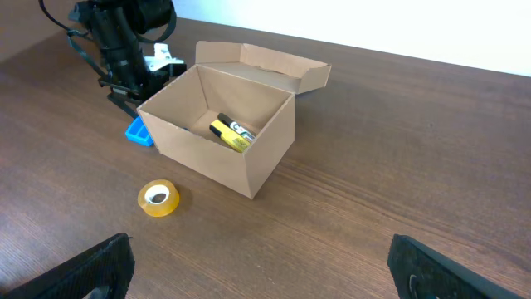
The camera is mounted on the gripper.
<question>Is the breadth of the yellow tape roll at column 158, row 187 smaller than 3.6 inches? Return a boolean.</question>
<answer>true</answer>
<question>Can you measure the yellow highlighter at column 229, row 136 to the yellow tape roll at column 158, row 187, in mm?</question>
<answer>around 142 millimeters</answer>
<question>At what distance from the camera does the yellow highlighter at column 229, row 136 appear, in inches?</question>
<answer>around 18.4 inches</answer>
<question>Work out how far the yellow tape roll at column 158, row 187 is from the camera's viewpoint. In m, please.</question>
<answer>around 0.404 meters</answer>
